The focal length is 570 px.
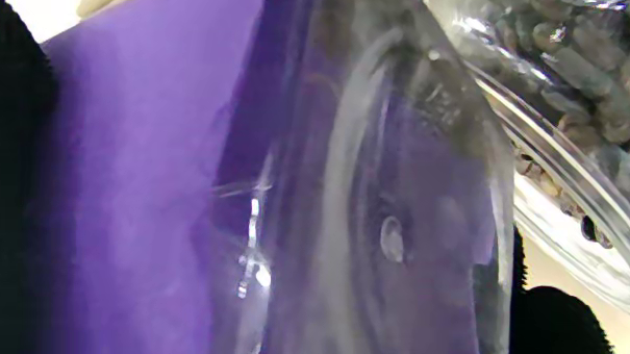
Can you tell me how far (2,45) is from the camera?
65mm

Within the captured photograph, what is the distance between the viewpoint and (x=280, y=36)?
0.061 meters

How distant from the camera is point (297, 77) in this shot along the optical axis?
0.200 feet

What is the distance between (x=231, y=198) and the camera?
0.056m

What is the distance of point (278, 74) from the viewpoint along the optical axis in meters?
0.060

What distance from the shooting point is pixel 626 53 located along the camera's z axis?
11.6cm

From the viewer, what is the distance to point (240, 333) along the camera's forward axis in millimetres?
53

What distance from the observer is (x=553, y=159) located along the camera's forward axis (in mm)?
123

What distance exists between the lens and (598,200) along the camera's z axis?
0.123m
